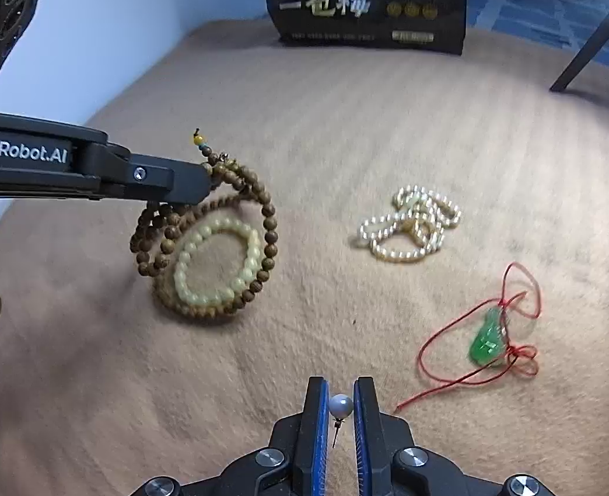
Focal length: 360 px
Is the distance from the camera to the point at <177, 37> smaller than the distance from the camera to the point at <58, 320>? no
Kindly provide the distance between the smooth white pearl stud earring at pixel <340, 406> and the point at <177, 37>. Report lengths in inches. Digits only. 25.7
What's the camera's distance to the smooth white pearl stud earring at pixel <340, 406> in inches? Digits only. 4.5
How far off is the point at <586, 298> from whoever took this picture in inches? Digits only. 5.7
